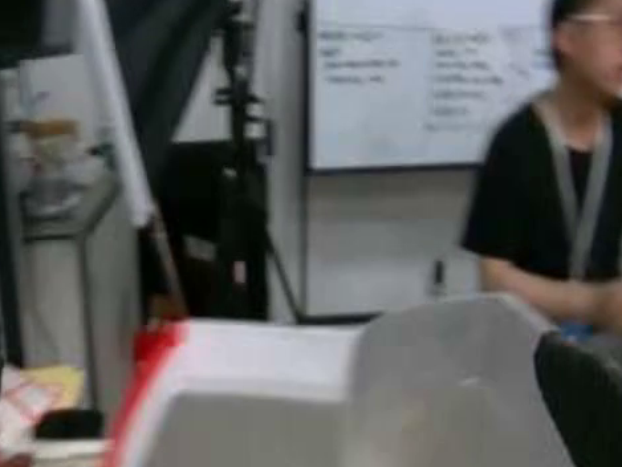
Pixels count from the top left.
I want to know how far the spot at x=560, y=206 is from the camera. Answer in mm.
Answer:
1619 millimeters
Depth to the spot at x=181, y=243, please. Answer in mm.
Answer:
2669 millimeters
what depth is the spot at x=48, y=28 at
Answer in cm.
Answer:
124.3 centimeters
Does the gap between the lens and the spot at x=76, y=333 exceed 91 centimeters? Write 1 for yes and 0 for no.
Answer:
1
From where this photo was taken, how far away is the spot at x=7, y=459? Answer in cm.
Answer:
101.7 centimeters
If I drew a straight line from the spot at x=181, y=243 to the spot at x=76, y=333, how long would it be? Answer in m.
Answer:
0.948 meters
